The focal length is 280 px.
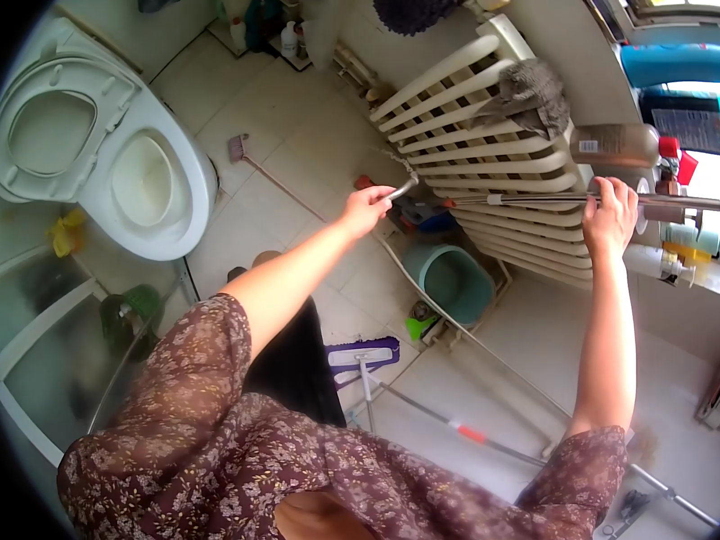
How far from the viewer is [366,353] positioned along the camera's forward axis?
1.262m

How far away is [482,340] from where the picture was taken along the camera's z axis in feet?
4.384

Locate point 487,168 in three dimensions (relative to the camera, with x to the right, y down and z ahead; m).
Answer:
(0.324, -0.260, 0.626)

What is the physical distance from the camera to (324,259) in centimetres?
34.2

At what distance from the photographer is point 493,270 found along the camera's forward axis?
1.300m

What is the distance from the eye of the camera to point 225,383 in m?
0.200

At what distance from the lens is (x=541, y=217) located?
605 mm

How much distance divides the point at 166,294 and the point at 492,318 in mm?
1481

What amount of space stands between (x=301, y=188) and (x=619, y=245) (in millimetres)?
992

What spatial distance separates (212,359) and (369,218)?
287 millimetres

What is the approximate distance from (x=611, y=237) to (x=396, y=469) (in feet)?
1.188

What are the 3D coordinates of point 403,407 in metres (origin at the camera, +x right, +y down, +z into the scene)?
(0.163, 0.553, 1.004)

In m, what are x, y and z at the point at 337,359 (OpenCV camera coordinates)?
(-0.112, 0.421, 1.252)

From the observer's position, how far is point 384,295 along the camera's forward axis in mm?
1249

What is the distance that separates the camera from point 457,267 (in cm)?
121.1

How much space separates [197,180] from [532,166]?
78.8 cm

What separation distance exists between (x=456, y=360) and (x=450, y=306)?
0.536 m

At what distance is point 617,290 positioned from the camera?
0.211 m
